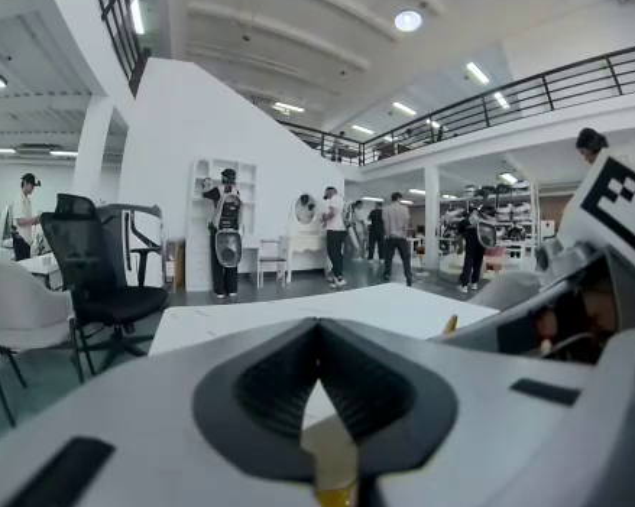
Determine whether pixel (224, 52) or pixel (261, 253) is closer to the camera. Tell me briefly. Pixel (261, 253), by the look of it.
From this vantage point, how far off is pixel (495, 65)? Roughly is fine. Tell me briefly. Estimated at 3.3 metres.
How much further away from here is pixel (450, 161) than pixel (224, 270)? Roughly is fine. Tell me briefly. Close to 1.2 metres.
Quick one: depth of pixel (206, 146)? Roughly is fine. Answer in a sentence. The camera is 2.7 metres from pixel (206, 146).
